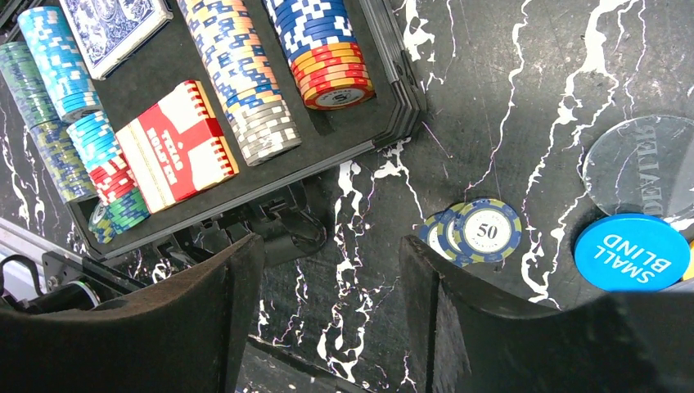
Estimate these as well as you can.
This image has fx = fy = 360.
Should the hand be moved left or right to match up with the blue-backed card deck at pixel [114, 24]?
Left.
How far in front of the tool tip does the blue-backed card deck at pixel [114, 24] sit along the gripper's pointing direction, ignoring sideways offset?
16.3 cm.
